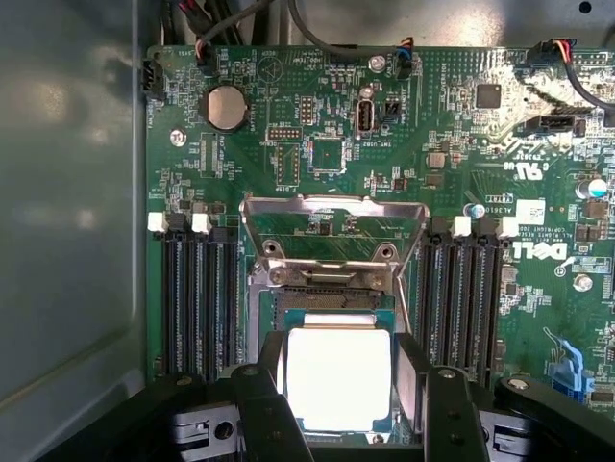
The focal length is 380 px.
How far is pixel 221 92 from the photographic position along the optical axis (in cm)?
17.5

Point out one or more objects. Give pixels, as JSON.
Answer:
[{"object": "cpu cover", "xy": [332, 206]}]

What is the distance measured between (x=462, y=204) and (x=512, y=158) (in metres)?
0.03

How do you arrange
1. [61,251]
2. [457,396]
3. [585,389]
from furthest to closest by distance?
[585,389] → [61,251] → [457,396]

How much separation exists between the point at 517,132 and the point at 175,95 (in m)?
0.16

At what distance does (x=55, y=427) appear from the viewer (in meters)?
0.13

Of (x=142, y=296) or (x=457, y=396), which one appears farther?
(x=142, y=296)

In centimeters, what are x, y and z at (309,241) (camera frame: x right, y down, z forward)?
(0.1, 0.3, 18.3)

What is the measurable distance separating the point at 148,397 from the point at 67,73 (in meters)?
0.11

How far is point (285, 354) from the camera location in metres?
0.14

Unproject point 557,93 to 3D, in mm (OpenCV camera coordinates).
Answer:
(115, -65, 171)

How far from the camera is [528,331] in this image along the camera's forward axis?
0.590ft

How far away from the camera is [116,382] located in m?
0.17

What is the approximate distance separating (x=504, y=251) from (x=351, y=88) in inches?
4.16

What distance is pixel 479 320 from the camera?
0.583ft

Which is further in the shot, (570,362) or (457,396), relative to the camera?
(570,362)

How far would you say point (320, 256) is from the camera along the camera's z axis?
7.19 inches

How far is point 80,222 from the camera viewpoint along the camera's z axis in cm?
14.2
